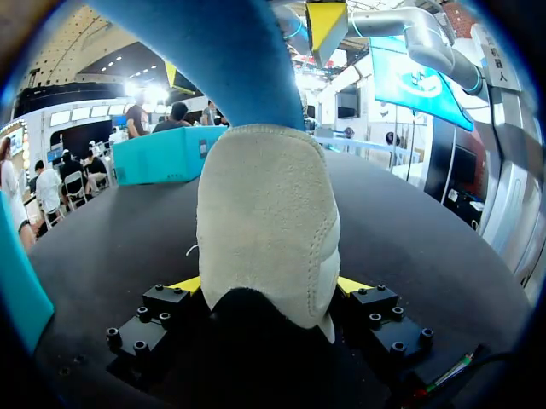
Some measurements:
Depth estimate for the point at [377, 73], please.
Options: 90.0 cm | 165.0 cm
90.0 cm
what is distance of the point at [267, 227] to the camera
Options: 3.3 cm | 1.7 cm | 6.4 cm
6.4 cm
From where the camera stands, is the point at [393, 224] or the point at [342, 79] closer?
Options: the point at [342, 79] | the point at [393, 224]
the point at [393, 224]
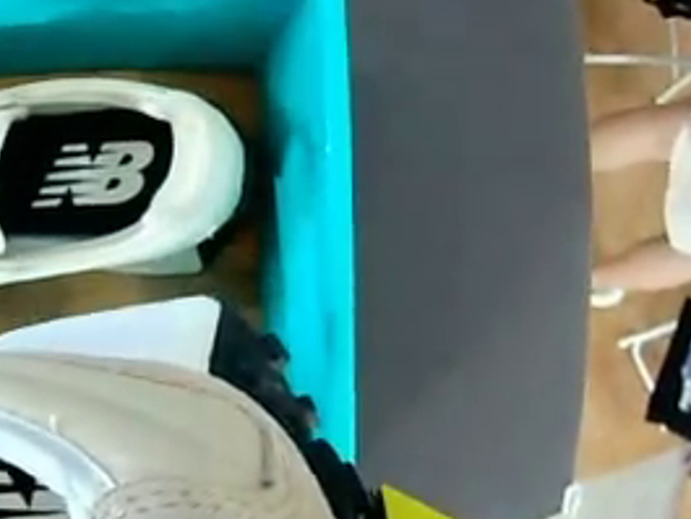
Depth estimate for the point at [671, 48], please.
Options: 39.1 cm | 222.5 cm | 124.6 cm | 69.8 cm
124.6 cm
what is distance of the point at [259, 275] to the camera
Options: 46.7 cm | 30.4 cm | 19.9 cm | 71.6 cm
30.4 cm
From where the camera stands, is the point at [379, 267] or the point at [314, 14] closer?
Options: the point at [379, 267] | the point at [314, 14]
the point at [314, 14]
